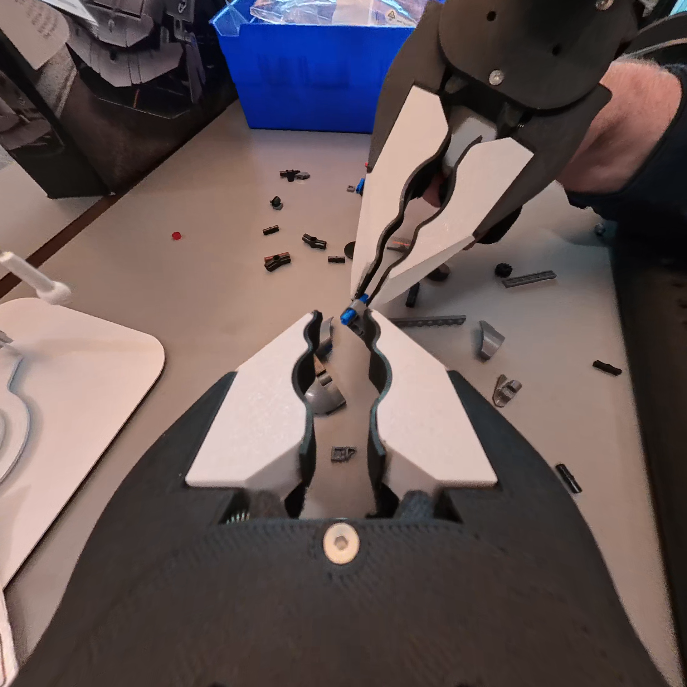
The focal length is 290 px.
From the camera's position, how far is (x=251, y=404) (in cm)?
8.1

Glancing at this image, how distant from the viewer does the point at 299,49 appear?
317 mm

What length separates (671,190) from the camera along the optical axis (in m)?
0.20

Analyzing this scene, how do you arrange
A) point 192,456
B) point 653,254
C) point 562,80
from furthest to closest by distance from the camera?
point 653,254 > point 562,80 > point 192,456

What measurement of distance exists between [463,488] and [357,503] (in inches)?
4.99

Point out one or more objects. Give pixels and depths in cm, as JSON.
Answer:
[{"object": "pin", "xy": [347, 315], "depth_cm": 15.2}, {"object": "blue bin", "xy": [308, 74], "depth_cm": 33.6}, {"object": "dark set box", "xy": [93, 93], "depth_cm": 27.7}]

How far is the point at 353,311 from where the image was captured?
15.3 centimetres

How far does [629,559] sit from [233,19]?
0.60 meters

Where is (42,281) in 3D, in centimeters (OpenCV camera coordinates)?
(-12.5, -2.6, 12.0)

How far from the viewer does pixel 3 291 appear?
0.25m

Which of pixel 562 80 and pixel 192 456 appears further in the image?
pixel 562 80

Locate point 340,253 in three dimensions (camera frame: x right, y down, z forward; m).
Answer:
(-0.003, -0.087, 0.276)

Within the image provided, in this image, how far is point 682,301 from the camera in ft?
0.71

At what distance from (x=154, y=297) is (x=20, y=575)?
0.620 ft

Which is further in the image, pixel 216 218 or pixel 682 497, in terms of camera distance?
pixel 216 218

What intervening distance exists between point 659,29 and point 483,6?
1.252 ft

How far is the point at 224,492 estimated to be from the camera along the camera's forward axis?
61 millimetres

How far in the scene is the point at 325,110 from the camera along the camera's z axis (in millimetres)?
369
